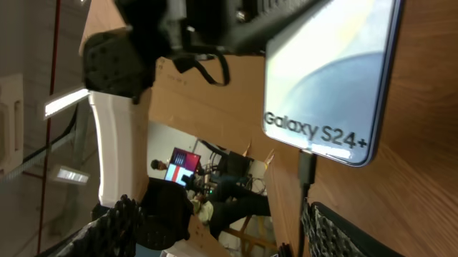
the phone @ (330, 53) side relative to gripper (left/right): right
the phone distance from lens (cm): 11.8
